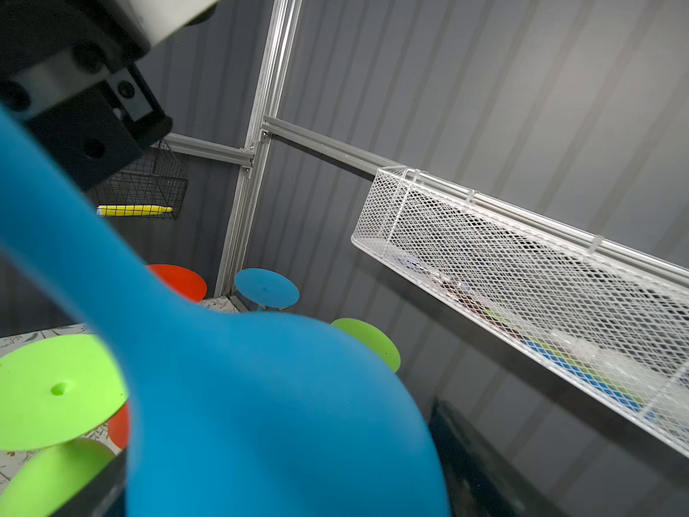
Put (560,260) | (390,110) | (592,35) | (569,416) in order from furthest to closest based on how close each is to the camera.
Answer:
(390,110)
(569,416)
(592,35)
(560,260)

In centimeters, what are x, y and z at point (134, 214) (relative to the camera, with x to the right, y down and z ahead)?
(-35.8, -7.0, 45.3)

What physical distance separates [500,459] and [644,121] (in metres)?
0.437

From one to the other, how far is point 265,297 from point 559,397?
0.396 m

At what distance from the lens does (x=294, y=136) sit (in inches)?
25.12

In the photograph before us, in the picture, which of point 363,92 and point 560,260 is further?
point 363,92

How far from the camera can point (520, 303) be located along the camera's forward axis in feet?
1.193

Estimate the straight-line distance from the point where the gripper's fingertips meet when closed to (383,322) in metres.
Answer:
0.480

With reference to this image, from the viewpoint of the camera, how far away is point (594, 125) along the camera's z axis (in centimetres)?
36.9

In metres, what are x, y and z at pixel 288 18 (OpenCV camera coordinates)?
(-0.129, -0.509, 0.634)

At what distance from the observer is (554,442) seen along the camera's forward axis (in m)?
0.418

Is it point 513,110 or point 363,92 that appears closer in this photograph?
point 513,110

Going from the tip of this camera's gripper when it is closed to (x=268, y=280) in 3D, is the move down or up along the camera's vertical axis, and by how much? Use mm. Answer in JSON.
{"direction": "up", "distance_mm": 24}

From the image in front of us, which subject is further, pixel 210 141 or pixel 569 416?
pixel 210 141

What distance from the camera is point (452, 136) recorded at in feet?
1.522

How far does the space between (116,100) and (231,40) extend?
0.634m

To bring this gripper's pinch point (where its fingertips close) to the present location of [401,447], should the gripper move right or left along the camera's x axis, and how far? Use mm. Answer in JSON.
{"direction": "right", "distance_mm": 24}

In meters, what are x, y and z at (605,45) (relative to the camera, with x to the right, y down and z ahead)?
(0.290, -0.225, 0.358)

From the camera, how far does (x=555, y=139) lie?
0.391m

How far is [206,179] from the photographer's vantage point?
67.7 cm

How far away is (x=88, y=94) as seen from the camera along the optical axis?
0.092m

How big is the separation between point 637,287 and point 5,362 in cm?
47.0

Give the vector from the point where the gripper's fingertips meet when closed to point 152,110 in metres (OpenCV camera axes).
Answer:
(-0.070, -0.108, 0.020)

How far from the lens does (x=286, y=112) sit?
68.3cm

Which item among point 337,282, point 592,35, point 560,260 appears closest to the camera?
point 560,260

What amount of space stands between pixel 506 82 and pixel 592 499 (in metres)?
0.507

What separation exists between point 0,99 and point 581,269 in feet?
1.373
